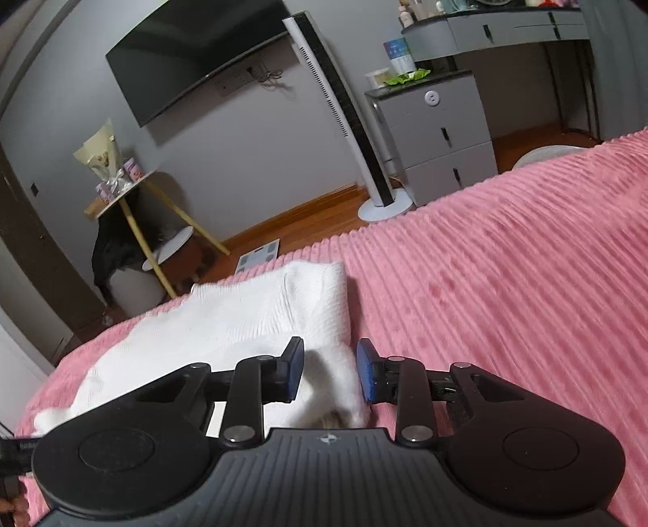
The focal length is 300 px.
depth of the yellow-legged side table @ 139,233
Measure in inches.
Around 50.8 in.

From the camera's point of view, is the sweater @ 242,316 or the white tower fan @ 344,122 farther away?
The white tower fan.

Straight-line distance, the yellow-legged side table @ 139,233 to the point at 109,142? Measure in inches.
Around 20.9 in.

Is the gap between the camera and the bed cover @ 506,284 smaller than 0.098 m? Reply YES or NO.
NO.

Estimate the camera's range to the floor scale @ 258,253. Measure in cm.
Around 155.3 cm.

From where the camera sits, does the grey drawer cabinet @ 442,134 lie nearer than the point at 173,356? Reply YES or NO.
NO.

